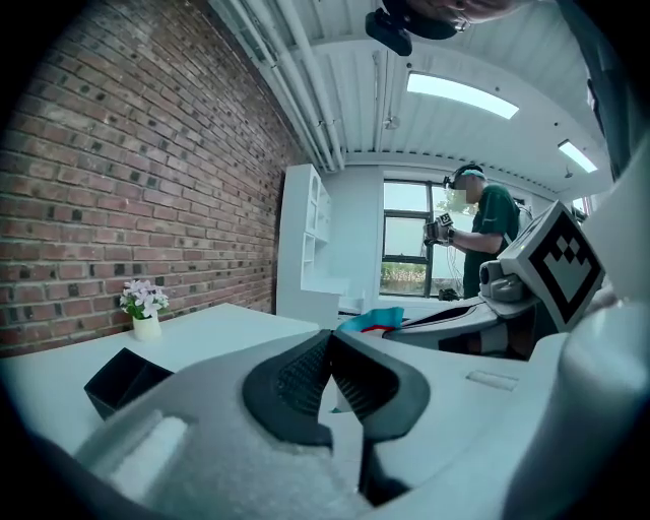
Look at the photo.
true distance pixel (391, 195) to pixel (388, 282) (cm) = 162.4
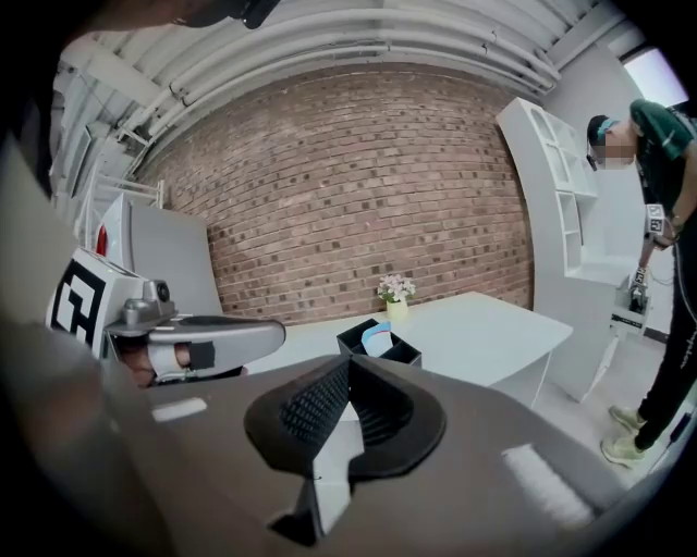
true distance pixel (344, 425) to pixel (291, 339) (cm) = 51.9
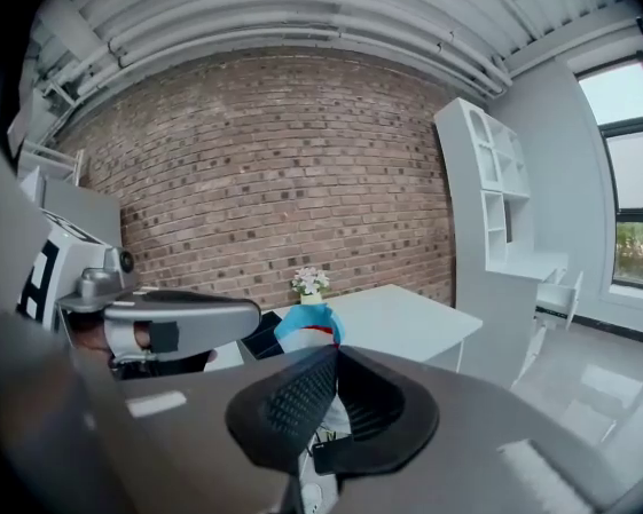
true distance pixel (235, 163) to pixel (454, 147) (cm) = 134.0
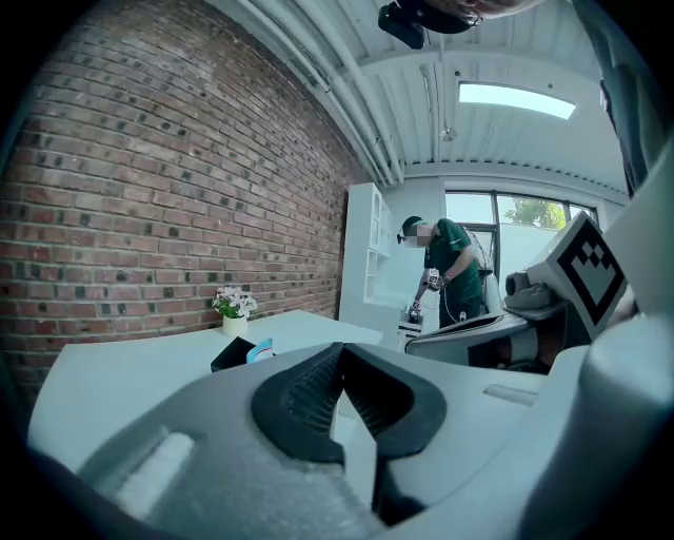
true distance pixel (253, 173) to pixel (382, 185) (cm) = 241.4
